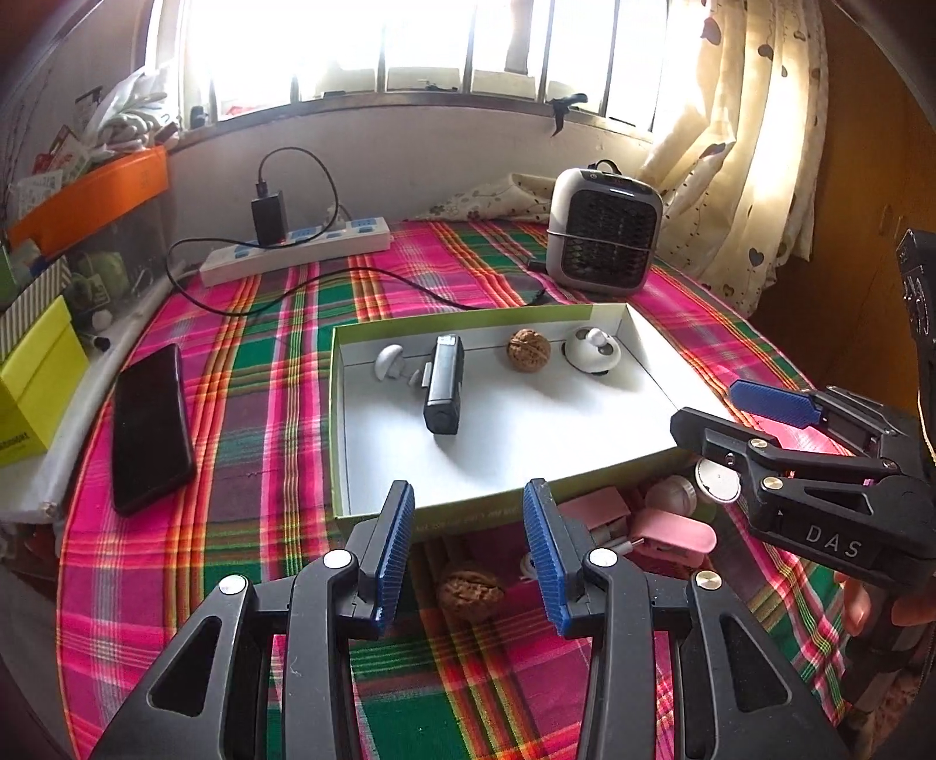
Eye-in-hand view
**Question:** To centre the power strip in the next shot, should the wrist yaw left or right?
**Answer:** left

**Question:** If a finger tracing straight across the picture must touch the walnut before the power strip, does it start from the left or right?
**Answer:** right

**Question:** If an object sitting exactly at the photo's centre swapped places with the pink clip, which way would that object move, right or left?
**Answer:** right

**Question:** Does the pink clip appear somewhere other than right of the photo's centre?
**Answer:** no

